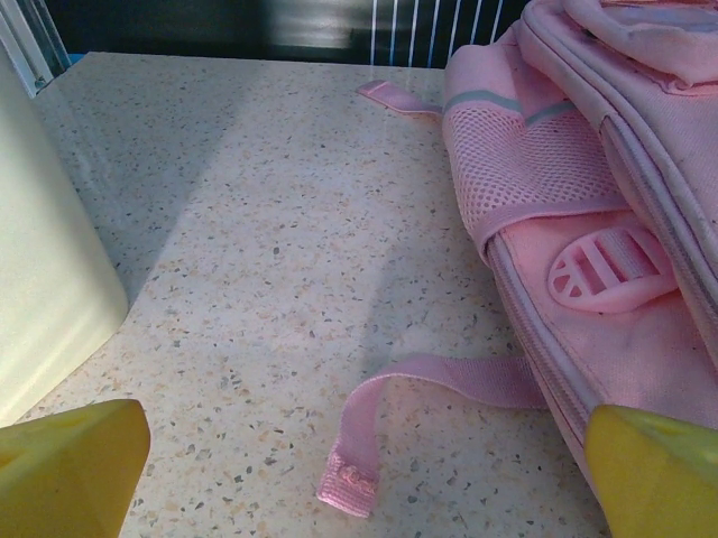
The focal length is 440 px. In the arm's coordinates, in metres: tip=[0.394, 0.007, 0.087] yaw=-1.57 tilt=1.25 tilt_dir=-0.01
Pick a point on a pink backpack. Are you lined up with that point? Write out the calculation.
Pink backpack: at (611, 154)
Going straight down, the gripper lands at: (355, 521)
Error right in the image ≈ 0.096 m
Error up in the image ≈ 0.113 m
Image right, in the arm's axes = (cos(yaw), sin(yaw)) = (cos(-1.57), sin(-1.57)) = (0.001, -1.000)
Image up, in the arm's axes = (-sin(yaw), cos(yaw)) = (1.000, 0.001)
Move = error right × image right + error up × image up = 0.096 × (0.001, -1.000) + 0.113 × (1.000, 0.001) = (0.113, -0.096) m
Goal = tip + move = (0.394, 0.007) + (0.113, -0.096) = (0.507, -0.089) m
Length of the move = √(0.113² + (-0.096)²) = 0.148 m
Lined up (within 0.02 m)? 0.148 ≥ 0.02, so no
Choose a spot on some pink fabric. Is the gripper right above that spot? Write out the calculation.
Pink fabric: at (499, 381)
Going straight down, the gripper lands at: (355, 521)
Error right in the image ≈ 0.061 m
Error up in the image ≈ 0.056 m
Image right, in the arm's axes = (cos(yaw), sin(yaw)) = (cos(-1.57), sin(-1.57)) = (0.001, -1.000)
Image up, in the arm's axes = (-sin(yaw), cos(yaw)) = (1.000, 0.001)
Move = error right × image right + error up × image up = 0.061 × (0.001, -1.000) + 0.056 × (1.000, 0.001) = (0.056, -0.061) m
Goal = tip + move = (0.394, 0.007) + (0.056, -0.061) = (0.450, -0.054) m
Length of the move = √(0.056² + (-0.061)²) = 0.083 m
Lined up (within 0.02 m)? 0.083 ≥ 0.02, so no
